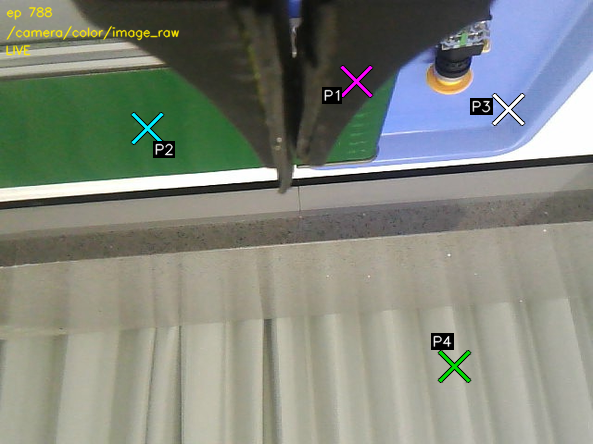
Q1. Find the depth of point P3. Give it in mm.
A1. Roughly 503 mm.

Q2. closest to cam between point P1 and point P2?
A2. Point P1.

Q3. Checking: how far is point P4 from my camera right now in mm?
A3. Roughly 1140 mm.

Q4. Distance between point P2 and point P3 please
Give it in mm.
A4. Roughly 381 mm.

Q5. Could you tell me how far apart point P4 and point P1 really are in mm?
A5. Roughly 1180 mm.

